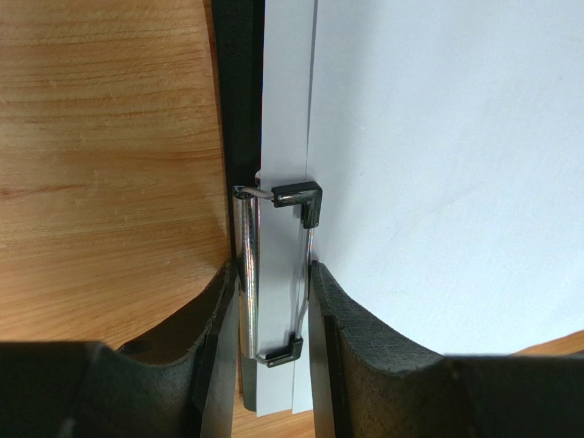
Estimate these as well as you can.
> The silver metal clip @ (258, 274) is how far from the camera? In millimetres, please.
Its depth is about 150 millimetres.
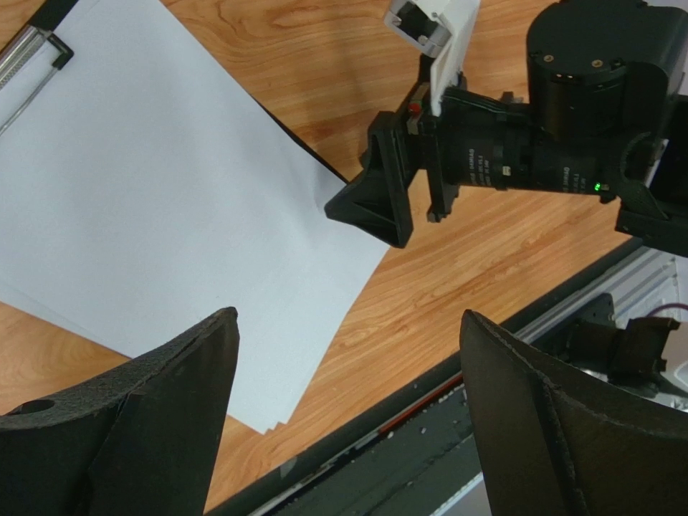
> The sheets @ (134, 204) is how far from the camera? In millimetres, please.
Its depth is about 334 millimetres.
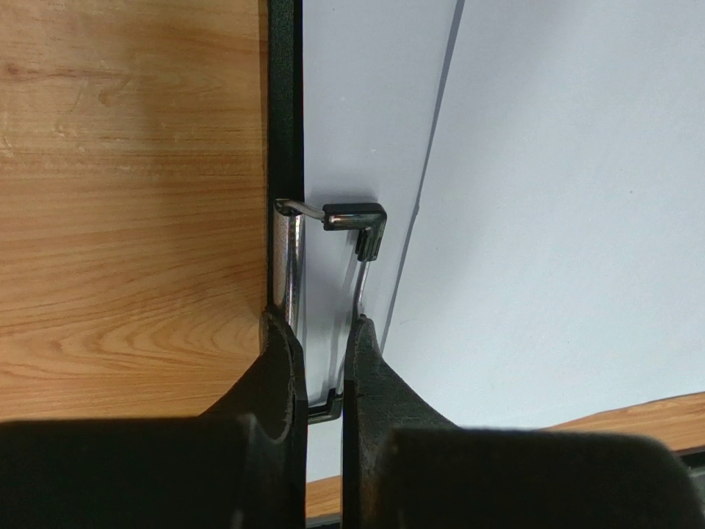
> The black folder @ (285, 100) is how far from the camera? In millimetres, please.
Its depth is about 106 millimetres.
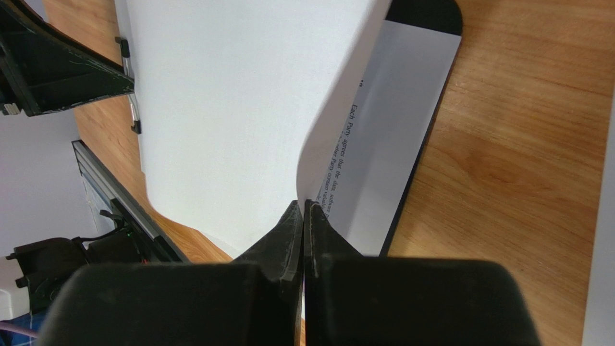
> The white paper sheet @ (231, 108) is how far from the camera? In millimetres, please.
Its depth is about 219 millimetres.
